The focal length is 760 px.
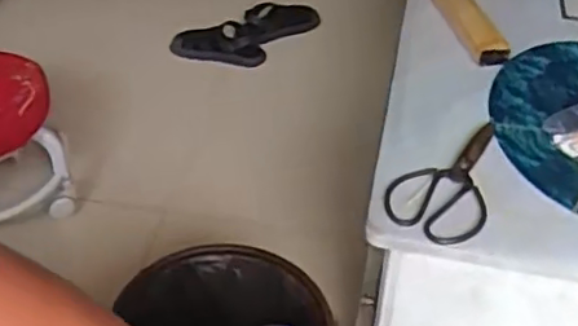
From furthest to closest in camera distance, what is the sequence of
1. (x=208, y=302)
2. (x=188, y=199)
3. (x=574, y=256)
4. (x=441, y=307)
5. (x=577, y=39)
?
(x=188, y=199) > (x=577, y=39) > (x=208, y=302) > (x=441, y=307) > (x=574, y=256)

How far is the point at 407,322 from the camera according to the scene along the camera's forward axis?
34.15 inches

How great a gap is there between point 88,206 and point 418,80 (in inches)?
27.66

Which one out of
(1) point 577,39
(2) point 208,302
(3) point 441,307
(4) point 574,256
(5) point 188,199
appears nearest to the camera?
(4) point 574,256

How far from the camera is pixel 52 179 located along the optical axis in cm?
129.2

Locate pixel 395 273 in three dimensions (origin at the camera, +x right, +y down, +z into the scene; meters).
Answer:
(0.109, 0.113, 0.811)

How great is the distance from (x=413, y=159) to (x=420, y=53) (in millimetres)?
220

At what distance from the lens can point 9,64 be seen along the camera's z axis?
1.272 metres

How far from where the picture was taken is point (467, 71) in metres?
0.959

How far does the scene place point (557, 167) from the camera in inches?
33.48

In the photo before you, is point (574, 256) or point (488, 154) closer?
point (574, 256)

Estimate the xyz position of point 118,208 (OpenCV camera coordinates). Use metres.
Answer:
(-0.307, 0.081, 1.365)

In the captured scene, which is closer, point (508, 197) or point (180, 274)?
point (508, 197)

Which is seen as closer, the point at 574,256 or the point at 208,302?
the point at 574,256

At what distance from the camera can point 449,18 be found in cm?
103.4

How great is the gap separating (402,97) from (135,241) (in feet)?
2.041

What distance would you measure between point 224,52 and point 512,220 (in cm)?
99.6

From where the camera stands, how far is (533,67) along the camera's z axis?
0.998 metres

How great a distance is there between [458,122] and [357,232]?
1.449 ft

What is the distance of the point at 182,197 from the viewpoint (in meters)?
1.350

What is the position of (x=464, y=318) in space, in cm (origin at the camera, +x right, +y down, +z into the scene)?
(18.9, 16.7, 85.7)

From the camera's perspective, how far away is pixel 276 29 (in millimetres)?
1721

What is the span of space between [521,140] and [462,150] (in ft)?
0.273
